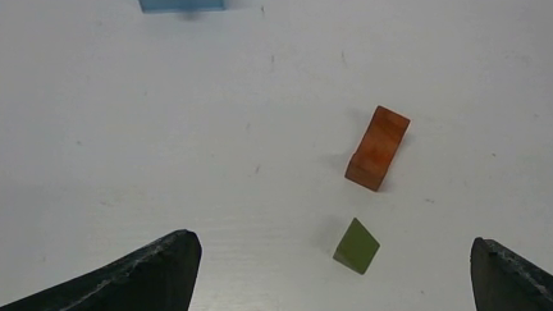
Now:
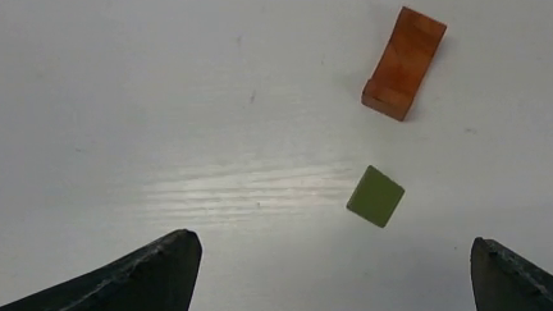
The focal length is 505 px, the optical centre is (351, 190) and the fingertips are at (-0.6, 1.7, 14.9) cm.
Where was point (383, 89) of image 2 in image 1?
[364, 160]
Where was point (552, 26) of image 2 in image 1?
[484, 129]
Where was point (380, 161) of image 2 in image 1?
[361, 218]
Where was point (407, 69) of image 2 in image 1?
[381, 151]
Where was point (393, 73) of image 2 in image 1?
[370, 153]
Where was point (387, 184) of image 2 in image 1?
[366, 237]
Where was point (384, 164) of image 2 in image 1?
[364, 220]
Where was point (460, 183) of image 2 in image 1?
[423, 240]
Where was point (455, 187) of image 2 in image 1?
[419, 243]
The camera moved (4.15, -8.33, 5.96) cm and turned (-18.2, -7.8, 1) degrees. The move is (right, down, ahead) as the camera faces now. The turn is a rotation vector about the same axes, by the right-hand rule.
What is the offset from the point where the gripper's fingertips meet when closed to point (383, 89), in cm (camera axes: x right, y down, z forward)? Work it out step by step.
In image 1: (364, 160)
Lens distortion: small
With the camera's turn undone = (364, 160) rotated by (18.2, 7.8, -1) degrees = (436, -13)
Parallax in y = -13 - 89 = -102 px
Pixels from centre = -13 - 190 = -203 px
Depth = (focal length · move down - pixels from centre · move ahead) / parallax = (505 · (-8.33) - (-203) · 5.96) / (-102) = (-4206.65 - (-1209.88)) / (-102) = -2996.77 / (-102) = 29.4 cm
Right of the camera = (x - centre x) · depth / focal length = (383 - 351) · 29.4 / 505 = 1.9 cm
Down from the camera = (y - centre y) · depth / focal length = (89 - 190) · 29.4 / 505 = -5.9 cm
Offset = (right, down, depth) - fingertips = (1.9, -5.9, 29.4) - (-0.6, 1.7, 14.9) = (2.5, -7.6, 14.5) cm
Between the fingers? no
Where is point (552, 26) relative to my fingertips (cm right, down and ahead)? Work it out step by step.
In image 1: (484, 129)
Lens distortion: small
With the camera's turn undone = (484, 129) rotated by (18.2, 7.8, -1) degrees = (576, -58)
Parallax in y = -58 - 26 = -84 px
Pixels from centre = -58 - 190 = -248 px
Depth = (focal length · move down - pixels from centre · move ahead) / parallax = (505 · (-8.33) - (-248) · 5.96) / (-84) = (-4206.65 - (-1478.08)) / (-84) = -2728.57 / (-84) = 32.5 cm
Right of the camera ≈ 13.0 cm
Down from the camera ≈ -10.7 cm
Offset = (right, down, depth) - fingertips = (13.0, -10.7, 32.5) - (-0.6, 1.7, 14.9) = (13.6, -12.4, 17.6) cm
Between the fingers? no
